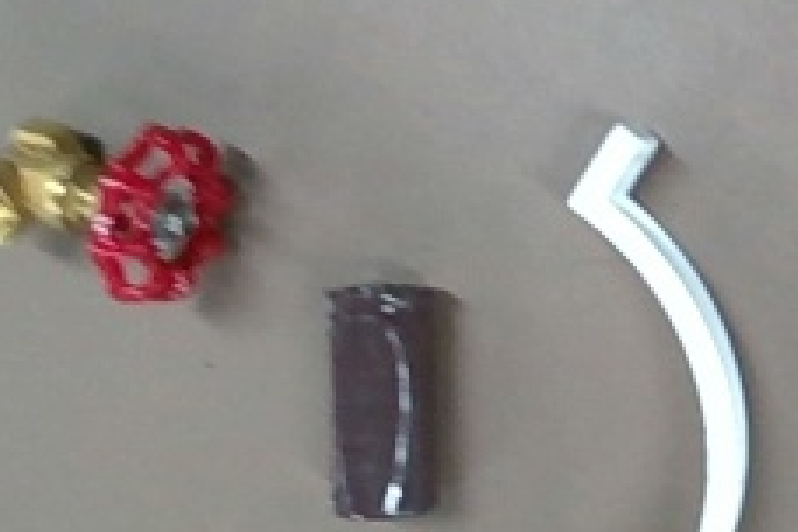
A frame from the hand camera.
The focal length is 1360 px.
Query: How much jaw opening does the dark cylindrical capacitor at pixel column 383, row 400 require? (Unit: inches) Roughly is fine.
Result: ~1 in
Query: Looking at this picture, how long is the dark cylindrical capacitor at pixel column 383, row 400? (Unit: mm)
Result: ~63 mm
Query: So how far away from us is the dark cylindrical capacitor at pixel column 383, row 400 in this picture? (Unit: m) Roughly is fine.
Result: ~0.37 m
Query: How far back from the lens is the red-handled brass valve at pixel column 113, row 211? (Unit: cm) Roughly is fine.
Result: ~36 cm
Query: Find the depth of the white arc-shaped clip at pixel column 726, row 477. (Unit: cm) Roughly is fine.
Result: ~35 cm
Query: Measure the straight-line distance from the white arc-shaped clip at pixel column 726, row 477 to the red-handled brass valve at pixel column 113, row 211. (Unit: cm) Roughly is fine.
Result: ~18 cm
